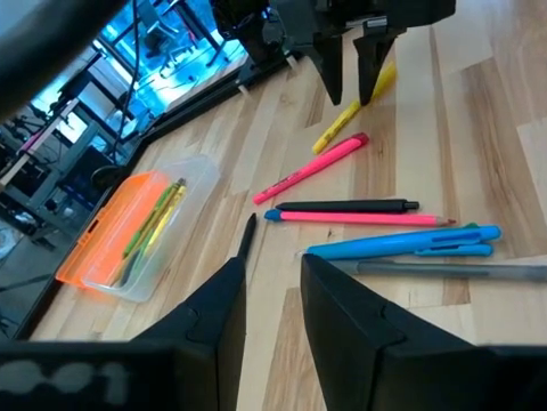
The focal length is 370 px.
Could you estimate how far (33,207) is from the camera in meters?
3.124

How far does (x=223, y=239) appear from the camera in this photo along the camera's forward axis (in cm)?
41.0

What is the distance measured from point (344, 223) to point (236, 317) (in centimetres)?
25.4

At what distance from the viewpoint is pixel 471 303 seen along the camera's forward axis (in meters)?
0.219

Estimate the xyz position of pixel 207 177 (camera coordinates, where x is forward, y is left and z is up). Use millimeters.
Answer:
(501, 91, 38)

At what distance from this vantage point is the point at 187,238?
459 millimetres

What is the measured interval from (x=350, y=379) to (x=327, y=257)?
0.736 ft

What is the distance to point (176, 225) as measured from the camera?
0.454 m

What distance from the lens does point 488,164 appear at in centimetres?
27.4

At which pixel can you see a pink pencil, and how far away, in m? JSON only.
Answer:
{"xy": [360, 217], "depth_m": 0.306}

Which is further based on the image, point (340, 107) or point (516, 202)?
point (340, 107)

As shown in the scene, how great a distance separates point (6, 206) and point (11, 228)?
0.503m

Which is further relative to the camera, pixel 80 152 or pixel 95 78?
pixel 95 78

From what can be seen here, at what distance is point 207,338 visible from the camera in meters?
0.060

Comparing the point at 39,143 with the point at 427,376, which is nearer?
the point at 427,376

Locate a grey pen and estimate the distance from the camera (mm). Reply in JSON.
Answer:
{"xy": [451, 272], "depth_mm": 233}

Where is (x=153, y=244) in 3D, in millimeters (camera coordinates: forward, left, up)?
(435, 146, -48)

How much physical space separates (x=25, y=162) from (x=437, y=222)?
12.153 ft

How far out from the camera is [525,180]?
249mm

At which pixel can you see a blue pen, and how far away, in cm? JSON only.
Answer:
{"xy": [402, 241], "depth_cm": 25.8}
